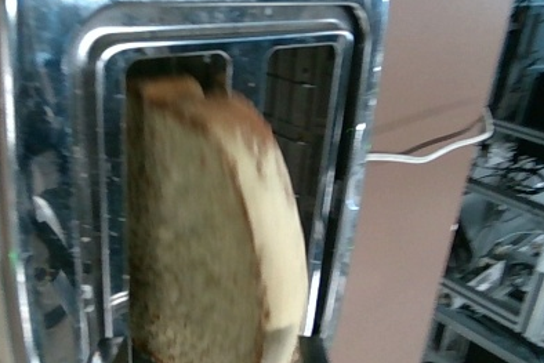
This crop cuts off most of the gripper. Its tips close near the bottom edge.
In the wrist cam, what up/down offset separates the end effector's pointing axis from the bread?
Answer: Up 4 cm
